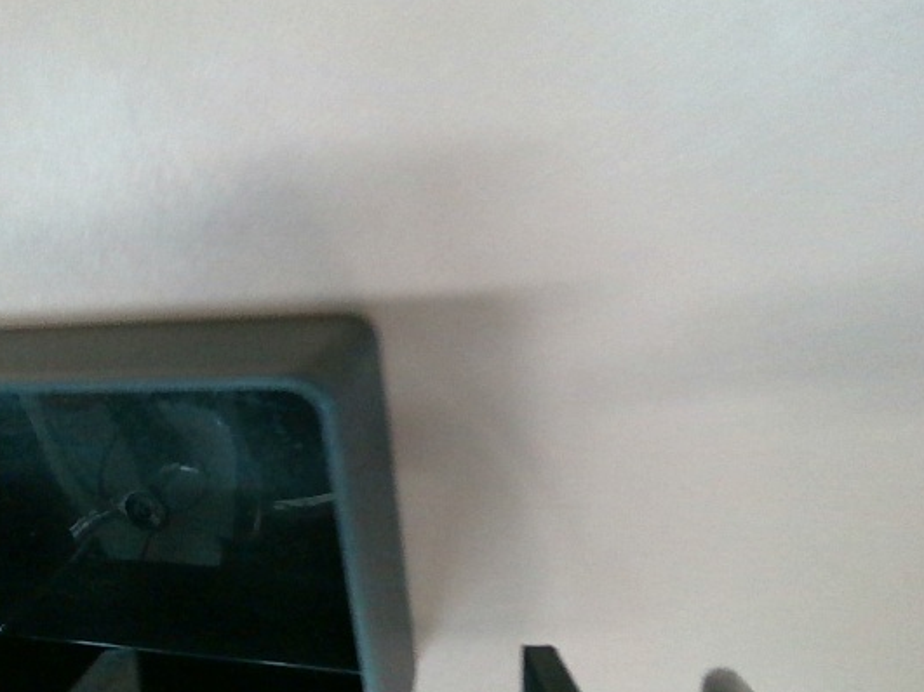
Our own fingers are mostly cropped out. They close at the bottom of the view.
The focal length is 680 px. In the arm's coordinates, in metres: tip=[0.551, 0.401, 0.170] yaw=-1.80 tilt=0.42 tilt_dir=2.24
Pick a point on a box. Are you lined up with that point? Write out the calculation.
Box: pixel (40, 498)
Spot straight below the gripper: (448, 387)
Offset right in the image ~ -0.226 m
Offset up in the image ~ -0.082 m
Image right, in the arm's axes = (cos(yaw), sin(yaw)) = (cos(-1.80), sin(-1.80)) = (-0.227, -0.974)
Image up, in the arm's axes = (-sin(yaw), cos(yaw)) = (0.974, -0.227)
Move = offset right * image right + offset up * image up = -0.226 * (-0.227, -0.974) + (-0.082) * (0.974, -0.227) = (-0.029, 0.239) m
Target = tip + move = (0.551, 0.401) + (-0.029, 0.239) = (0.522, 0.640) m
Length of the move = sqrt((-0.029)**2 + 0.239**2) = 0.241 m
Lined up (within 0.02 m)? 0.241 >= 0.02, so no
